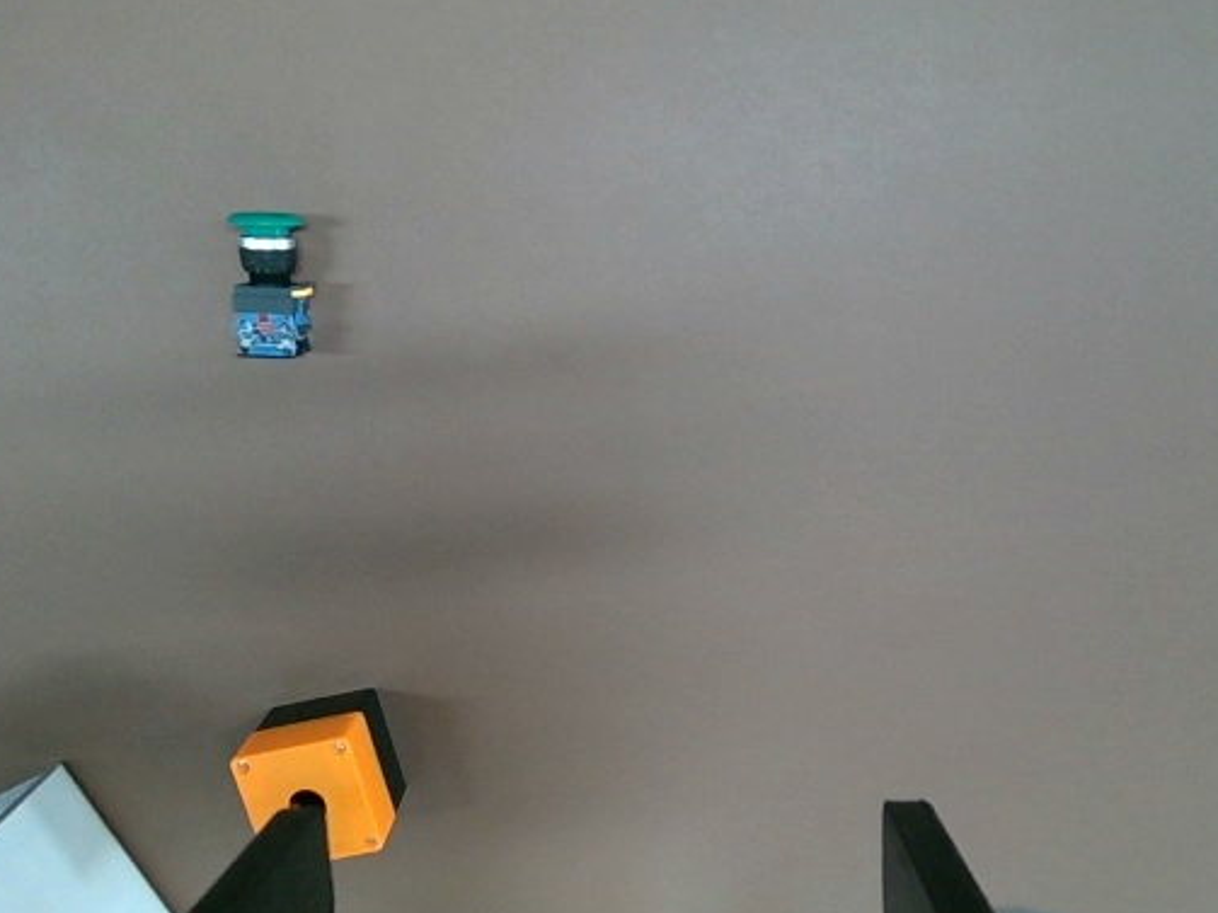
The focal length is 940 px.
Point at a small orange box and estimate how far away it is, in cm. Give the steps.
Pixel: (316, 776)
Edges: (297, 704), (341, 858)
Size in the image = √((341 - 297)² + (858 - 704)²) = 160 px
True size ≈ 10.0 cm
Distance = focal length · true size / size in the image = 940 · 10.0 / 160 = 58.8 cm
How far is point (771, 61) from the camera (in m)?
0.51
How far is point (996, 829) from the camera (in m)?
0.65
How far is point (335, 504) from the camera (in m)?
0.57
